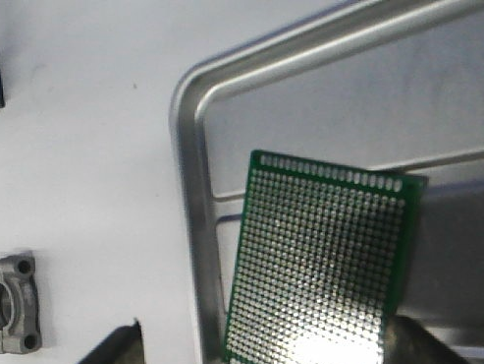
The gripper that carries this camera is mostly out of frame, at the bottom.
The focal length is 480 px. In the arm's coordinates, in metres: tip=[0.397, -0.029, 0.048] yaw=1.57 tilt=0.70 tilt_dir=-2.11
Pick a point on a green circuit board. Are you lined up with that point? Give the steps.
Green circuit board: at (327, 228)
Where the gripper would land if lowered vertically: (344, 323)
Gap right in the image: about -0.005 m
Gap up in the image: about 0.029 m
Image right, in the arm's axes = (cos(yaw), sin(yaw)) = (cos(1.57), sin(1.57)) = (0.001, 1.000)
Image up, in the arm's axes = (-sin(yaw), cos(yaw)) = (-1.000, 0.001)
Move = gap right * image right + gap up * image up = -0.005 * (0.001, 1.000) + 0.029 * (-1.000, 0.001) = (-0.029, -0.005) m
Goal = tip + move = (0.397, -0.029) + (-0.029, -0.005) = (0.368, -0.034) m
Length of the move = sqrt((-0.029)^2 + (-0.005)^2) = 0.029 m
Lined up (within 0.02 m)? 0.029 >= 0.02, so no
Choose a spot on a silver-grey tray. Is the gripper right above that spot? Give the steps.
Silver-grey tray: at (449, 91)
Where the gripper would land if lowered vertically: (344, 323)
Gap right in the image: about 0.032 m
Gap up in the image: about 0.065 m
Image right, in the arm's axes = (cos(yaw), sin(yaw)) = (cos(1.57), sin(1.57)) = (0.001, 1.000)
Image up, in the arm's axes = (-sin(yaw), cos(yaw)) = (-1.000, 0.001)
Move = gap right * image right + gap up * image up = 0.032 * (0.001, 1.000) + 0.065 * (-1.000, 0.001) = (-0.065, 0.032) m
Goal = tip + move = (0.397, -0.029) + (-0.065, 0.032) = (0.332, 0.003) m
Length of the move = sqrt((-0.065)^2 + 0.032^2) = 0.072 m
Lined up (within 0.02 m)? 0.072 >= 0.02, so no
